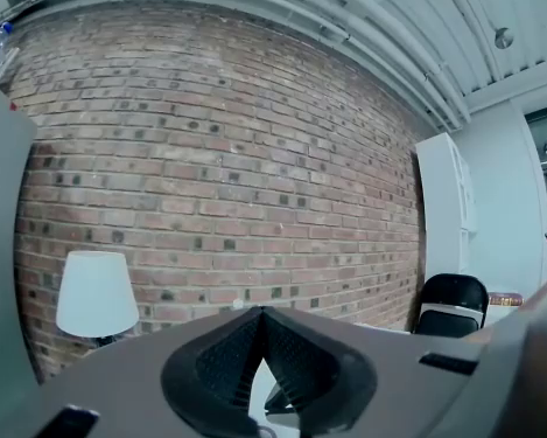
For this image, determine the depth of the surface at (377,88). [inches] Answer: 43.3 inches
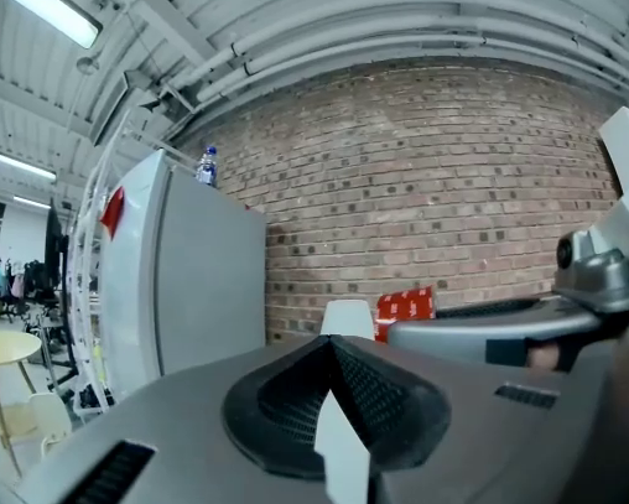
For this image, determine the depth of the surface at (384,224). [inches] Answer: 29.4 inches
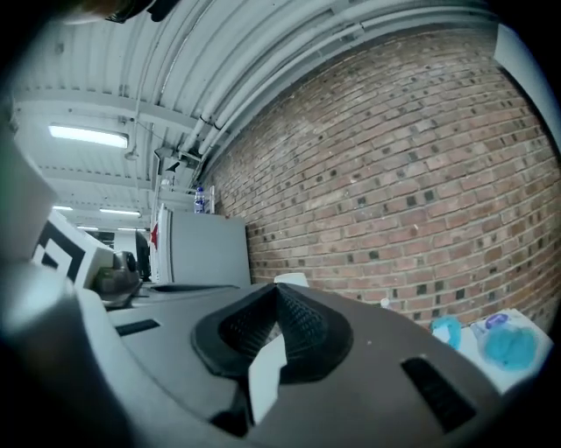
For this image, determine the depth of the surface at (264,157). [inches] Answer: 38.3 inches
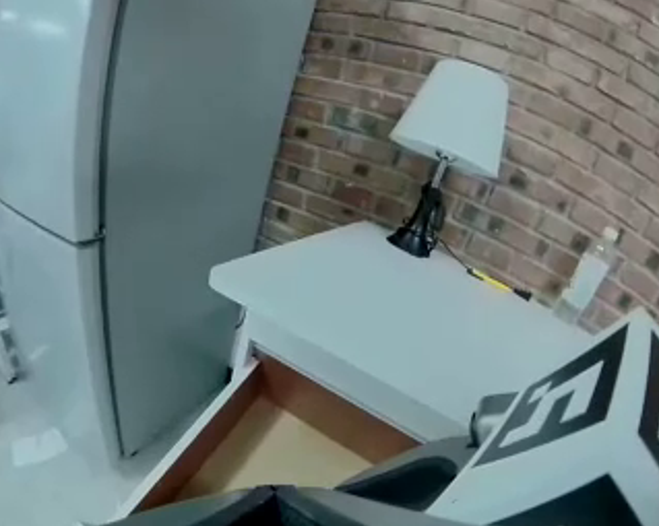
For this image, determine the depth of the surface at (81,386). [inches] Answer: 18.7 inches
